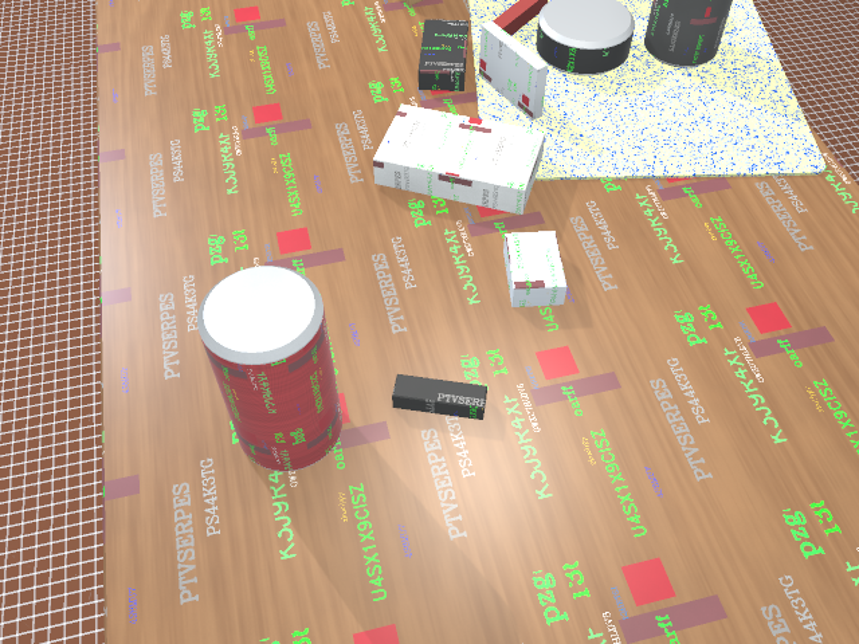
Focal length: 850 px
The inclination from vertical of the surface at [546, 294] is 1°.
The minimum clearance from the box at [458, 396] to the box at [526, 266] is 7.8 centimeters.
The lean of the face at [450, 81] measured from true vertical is 0°.
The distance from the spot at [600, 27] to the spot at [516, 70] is 9.9 centimeters.
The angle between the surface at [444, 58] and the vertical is 90°.
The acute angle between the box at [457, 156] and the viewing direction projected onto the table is 72°.
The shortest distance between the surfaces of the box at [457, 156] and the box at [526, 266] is 3.4 centimeters.
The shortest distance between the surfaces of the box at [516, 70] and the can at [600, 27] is 4.7 centimeters.
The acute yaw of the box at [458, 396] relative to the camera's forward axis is 80°.
